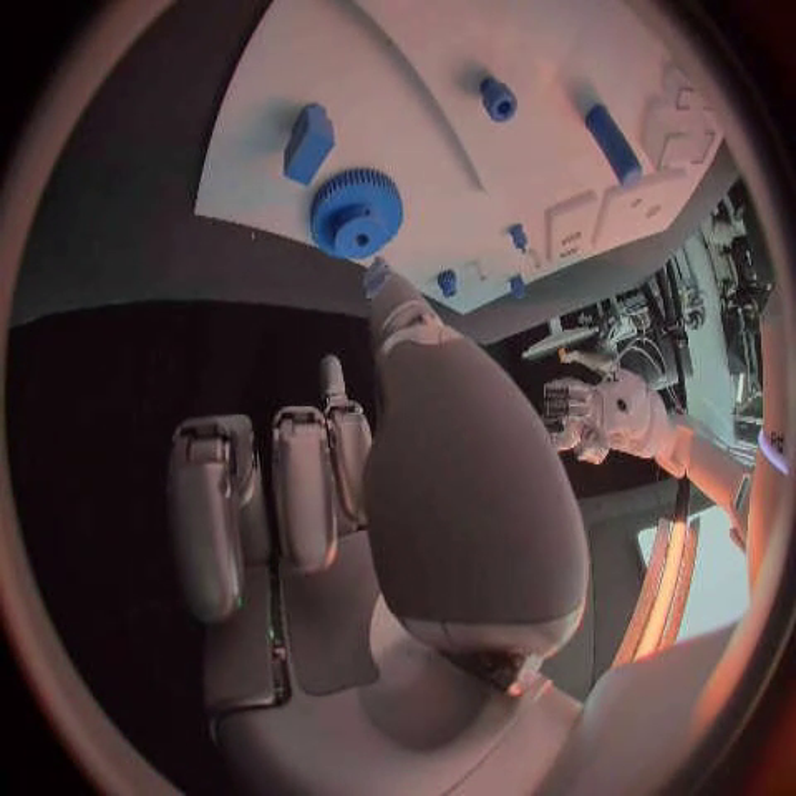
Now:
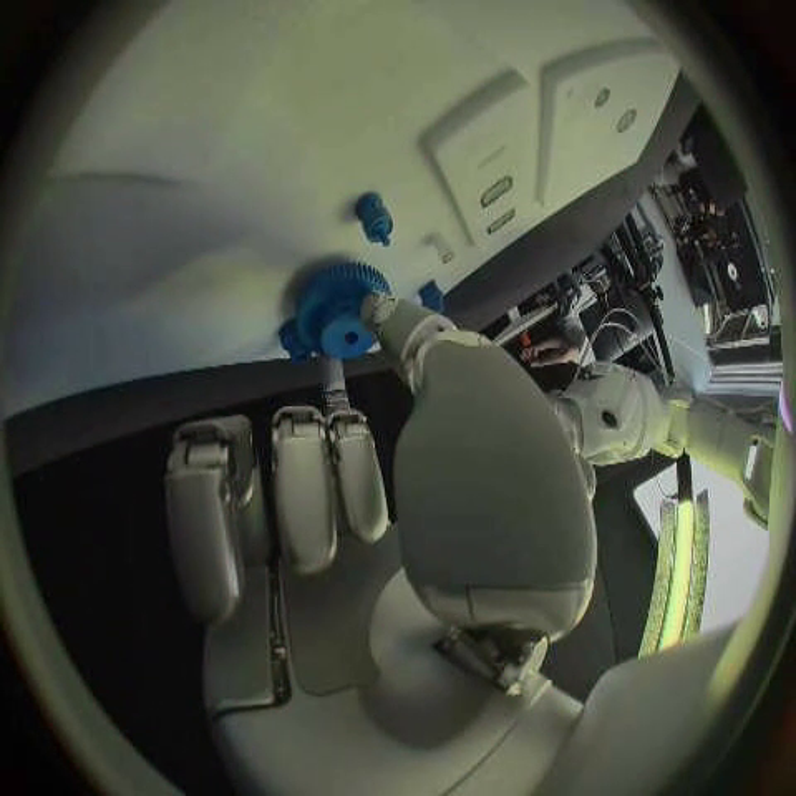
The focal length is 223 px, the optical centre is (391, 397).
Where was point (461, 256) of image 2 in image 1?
[543, 265]
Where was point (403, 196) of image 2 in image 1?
[530, 229]
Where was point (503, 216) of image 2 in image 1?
[571, 249]
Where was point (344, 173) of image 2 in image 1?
[517, 214]
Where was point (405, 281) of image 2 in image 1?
[508, 270]
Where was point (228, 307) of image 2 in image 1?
[435, 247]
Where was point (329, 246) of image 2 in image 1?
[491, 239]
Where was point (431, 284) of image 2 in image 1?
[519, 277]
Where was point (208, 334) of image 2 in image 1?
[413, 256]
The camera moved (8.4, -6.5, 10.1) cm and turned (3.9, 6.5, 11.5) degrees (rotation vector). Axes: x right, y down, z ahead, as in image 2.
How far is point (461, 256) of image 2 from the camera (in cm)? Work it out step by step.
Match in image 1: (543, 265)
Lens distortion: too large to triangulate
Depth ≈ 17.9 cm
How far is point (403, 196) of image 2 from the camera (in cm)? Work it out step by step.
Match in image 1: (530, 229)
Lens distortion: too large to triangulate
Depth ≈ 9.5 cm
